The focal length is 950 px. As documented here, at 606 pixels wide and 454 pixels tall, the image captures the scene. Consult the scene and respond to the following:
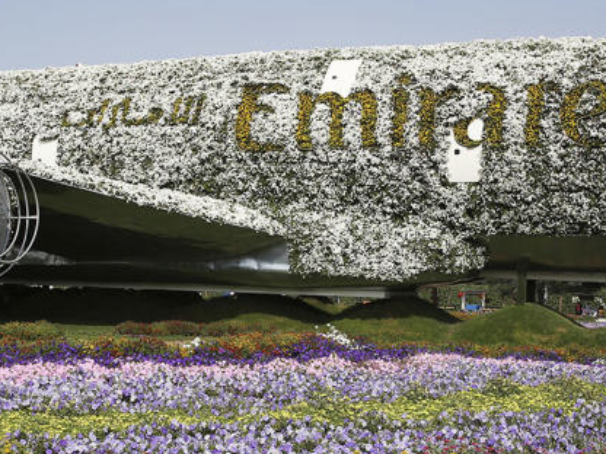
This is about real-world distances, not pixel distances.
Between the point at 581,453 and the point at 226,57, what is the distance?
13731mm

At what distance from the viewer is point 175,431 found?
7337 millimetres

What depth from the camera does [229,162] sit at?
17.7m

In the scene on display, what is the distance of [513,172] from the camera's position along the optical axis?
16115 millimetres

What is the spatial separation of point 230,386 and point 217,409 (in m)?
1.17

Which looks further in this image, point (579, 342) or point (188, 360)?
point (579, 342)

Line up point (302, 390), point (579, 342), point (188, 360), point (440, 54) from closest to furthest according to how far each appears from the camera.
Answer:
1. point (302, 390)
2. point (188, 360)
3. point (579, 342)
4. point (440, 54)

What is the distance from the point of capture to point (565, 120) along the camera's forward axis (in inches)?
624

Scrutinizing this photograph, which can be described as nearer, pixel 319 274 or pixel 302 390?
pixel 302 390

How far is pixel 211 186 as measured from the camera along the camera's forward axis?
58.7ft

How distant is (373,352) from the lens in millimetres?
13463

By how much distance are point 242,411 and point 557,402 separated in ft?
9.95

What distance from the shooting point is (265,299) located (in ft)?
60.7

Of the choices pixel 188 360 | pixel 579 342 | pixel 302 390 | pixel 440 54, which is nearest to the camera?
pixel 302 390

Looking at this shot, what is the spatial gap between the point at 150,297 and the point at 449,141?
287 inches

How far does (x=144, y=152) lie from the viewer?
1837cm

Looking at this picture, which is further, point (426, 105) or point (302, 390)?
point (426, 105)

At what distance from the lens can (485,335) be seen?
50.6 ft

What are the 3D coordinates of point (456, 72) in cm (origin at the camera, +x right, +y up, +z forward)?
(275, 278, 1693)

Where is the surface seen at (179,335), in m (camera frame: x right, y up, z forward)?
(-2.08, -1.83, 15.98)

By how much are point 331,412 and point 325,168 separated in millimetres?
9265

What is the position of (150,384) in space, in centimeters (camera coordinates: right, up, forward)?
(-157, -163, 978)

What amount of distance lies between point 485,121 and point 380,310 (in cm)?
383
